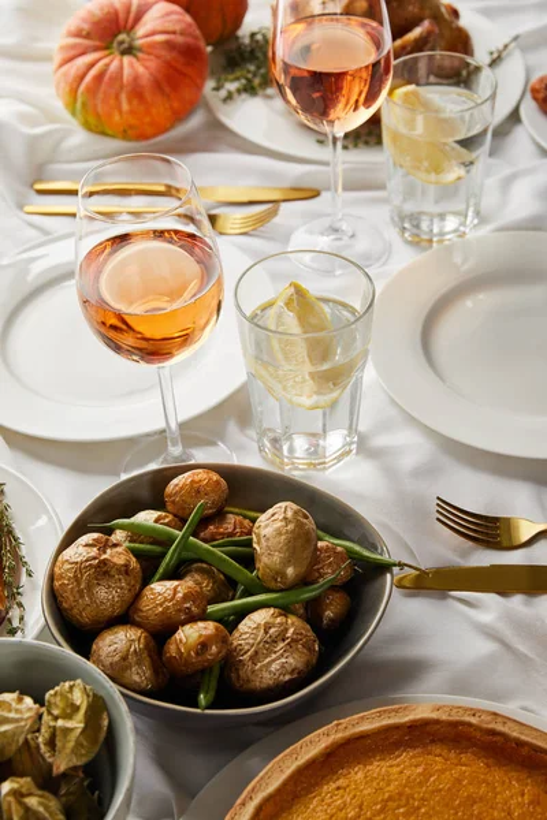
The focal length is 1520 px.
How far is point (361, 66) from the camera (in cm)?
100.3
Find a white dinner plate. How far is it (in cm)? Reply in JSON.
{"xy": [304, 140], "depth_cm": 118.9}
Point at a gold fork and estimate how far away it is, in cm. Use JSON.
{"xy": [215, 219], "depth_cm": 112.8}
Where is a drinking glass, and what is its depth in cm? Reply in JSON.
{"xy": [151, 282], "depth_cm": 88.6}
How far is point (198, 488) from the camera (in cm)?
85.1
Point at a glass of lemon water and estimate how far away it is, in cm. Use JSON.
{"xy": [304, 354], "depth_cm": 90.0}
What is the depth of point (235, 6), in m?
1.25
